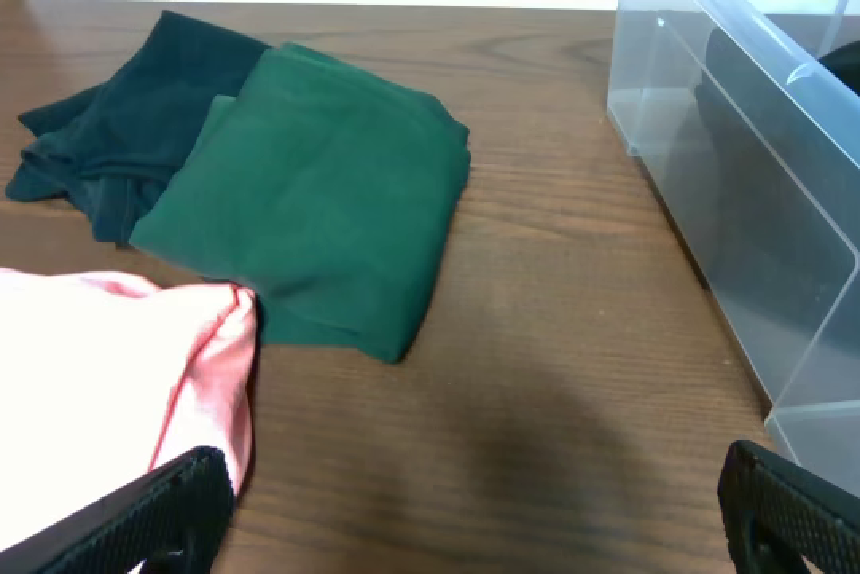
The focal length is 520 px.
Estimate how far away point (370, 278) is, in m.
0.243
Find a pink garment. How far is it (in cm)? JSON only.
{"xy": [99, 359], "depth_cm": 20.1}
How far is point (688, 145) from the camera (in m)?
0.256
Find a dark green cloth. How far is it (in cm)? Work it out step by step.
Position in the image: (304, 208)
Edge pixels: (190, 159), (442, 254)
Size in pixels = √((442 − 190)² + (254 − 159)²) = 269 px
Real size ≈ 12.5 cm
Depth = focal length × real size ÷ size in pixels = 520 × 12.5 ÷ 269 = 24.2 cm
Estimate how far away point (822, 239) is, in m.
0.159
